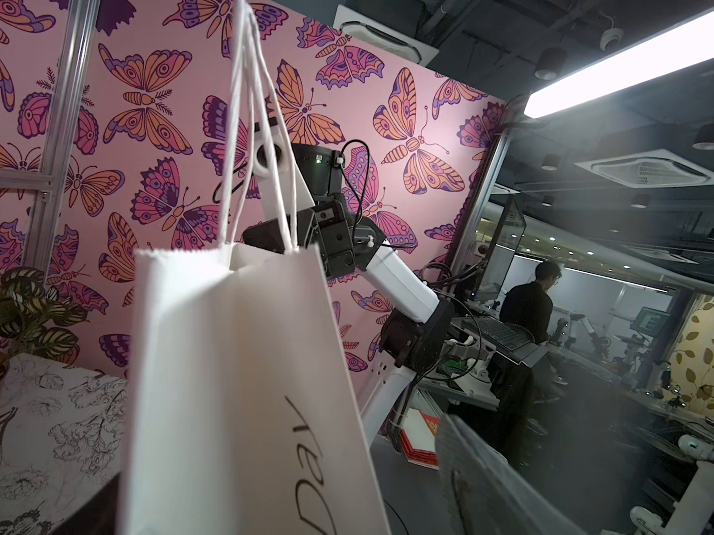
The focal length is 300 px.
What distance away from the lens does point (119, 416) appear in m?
0.593

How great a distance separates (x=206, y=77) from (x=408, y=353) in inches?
27.86

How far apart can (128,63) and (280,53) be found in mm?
344

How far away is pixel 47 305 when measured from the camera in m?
0.410

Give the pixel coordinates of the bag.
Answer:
(230, 371)

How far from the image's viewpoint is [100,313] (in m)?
0.689

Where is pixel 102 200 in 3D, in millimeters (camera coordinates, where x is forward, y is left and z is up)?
(647, 608, 150)

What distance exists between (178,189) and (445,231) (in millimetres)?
685

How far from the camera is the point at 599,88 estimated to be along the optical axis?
572 millimetres

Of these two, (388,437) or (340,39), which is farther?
(388,437)

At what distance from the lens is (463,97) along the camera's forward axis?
77.7cm

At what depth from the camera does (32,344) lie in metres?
0.435

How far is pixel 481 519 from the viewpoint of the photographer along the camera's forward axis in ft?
0.274

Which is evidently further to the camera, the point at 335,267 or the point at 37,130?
the point at 37,130

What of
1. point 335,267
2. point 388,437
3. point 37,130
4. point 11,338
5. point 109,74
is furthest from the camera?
point 388,437

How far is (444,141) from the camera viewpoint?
0.790 meters

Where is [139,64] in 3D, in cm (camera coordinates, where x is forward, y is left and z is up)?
(61.7, 49.4, 43.1)

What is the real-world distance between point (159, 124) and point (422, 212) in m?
0.673
